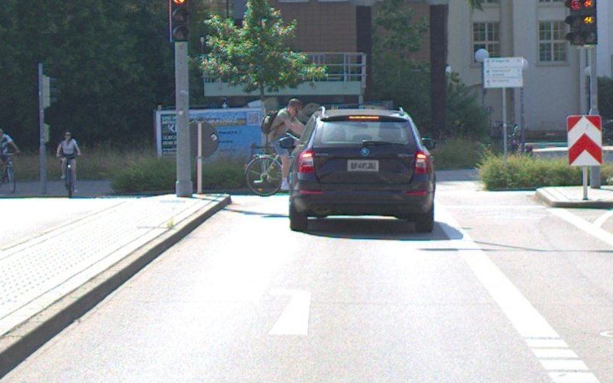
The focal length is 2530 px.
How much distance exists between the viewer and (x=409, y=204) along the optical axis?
29.5m

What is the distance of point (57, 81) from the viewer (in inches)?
3061

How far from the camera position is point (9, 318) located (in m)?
16.1

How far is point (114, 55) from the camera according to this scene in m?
77.8

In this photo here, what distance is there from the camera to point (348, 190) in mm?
29158

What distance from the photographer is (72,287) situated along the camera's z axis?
62.1 ft

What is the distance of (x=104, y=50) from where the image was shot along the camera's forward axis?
77895mm

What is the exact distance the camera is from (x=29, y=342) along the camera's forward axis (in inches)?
578

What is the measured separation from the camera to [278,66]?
6580 cm

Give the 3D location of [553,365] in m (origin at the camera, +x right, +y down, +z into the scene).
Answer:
(1.45, 1.02, 14.91)

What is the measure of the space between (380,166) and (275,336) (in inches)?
516

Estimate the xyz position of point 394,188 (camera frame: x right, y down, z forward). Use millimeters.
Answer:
(1026, -37, 29349)

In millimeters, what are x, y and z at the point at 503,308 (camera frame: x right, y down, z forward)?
(1490, 879, 19170)
